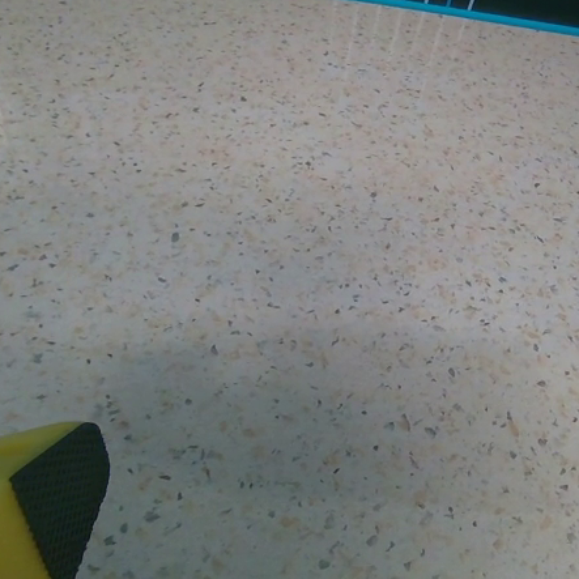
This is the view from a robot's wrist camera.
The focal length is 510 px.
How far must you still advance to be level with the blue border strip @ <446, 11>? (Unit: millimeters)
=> I'd say 372 millimeters.
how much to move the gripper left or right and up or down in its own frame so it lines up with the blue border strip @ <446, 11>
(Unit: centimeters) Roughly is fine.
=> The gripper should go 7 centimeters to the right and 7 centimeters up.
